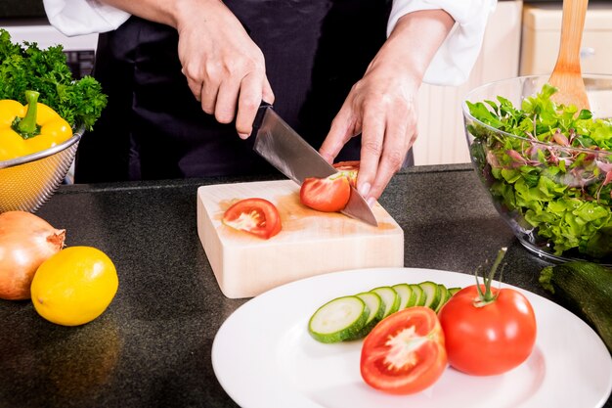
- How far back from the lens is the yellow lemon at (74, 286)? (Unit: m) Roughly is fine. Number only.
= 0.97
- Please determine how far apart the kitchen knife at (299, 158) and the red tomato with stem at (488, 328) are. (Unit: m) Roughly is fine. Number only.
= 0.35
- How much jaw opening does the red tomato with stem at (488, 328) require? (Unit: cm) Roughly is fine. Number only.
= 7
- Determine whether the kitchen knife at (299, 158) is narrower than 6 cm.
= Yes.
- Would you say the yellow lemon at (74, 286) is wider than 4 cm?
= Yes.
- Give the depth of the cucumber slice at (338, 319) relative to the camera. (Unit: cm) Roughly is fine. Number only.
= 97
